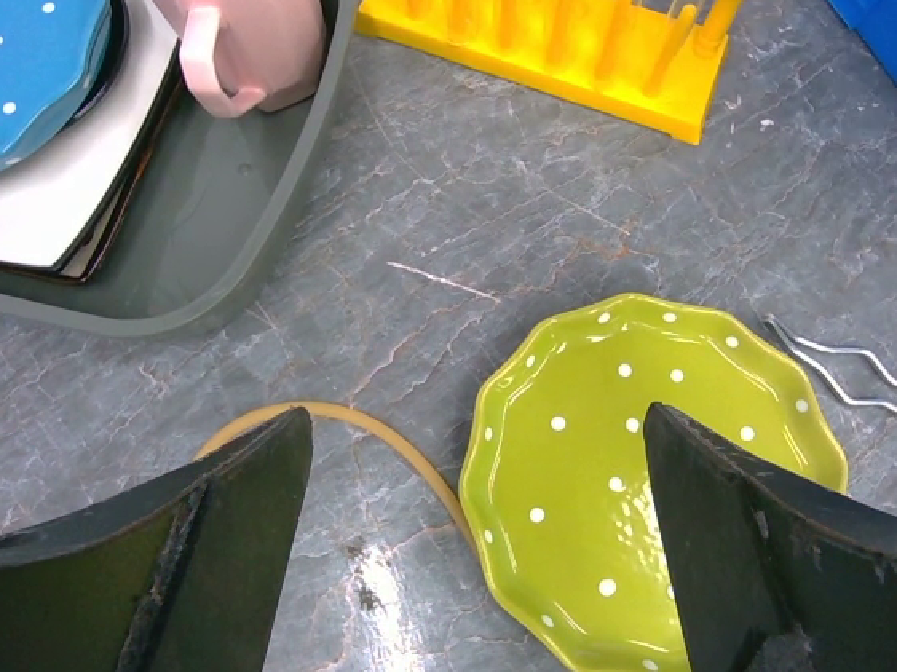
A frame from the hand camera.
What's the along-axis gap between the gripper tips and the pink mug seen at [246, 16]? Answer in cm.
23.7 centimeters.
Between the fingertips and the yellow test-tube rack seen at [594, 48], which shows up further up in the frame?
The yellow test-tube rack seen at [594, 48].
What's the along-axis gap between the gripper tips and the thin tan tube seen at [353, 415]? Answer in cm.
10.6 centimeters.
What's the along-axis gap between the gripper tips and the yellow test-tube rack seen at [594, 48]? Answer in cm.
31.1 centimeters.
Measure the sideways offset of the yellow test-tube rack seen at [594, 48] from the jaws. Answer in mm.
71 millimeters right.
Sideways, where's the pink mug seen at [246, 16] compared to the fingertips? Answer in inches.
4.5 inches left.
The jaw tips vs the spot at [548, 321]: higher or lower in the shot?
Lower.
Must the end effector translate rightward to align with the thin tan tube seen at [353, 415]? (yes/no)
No.
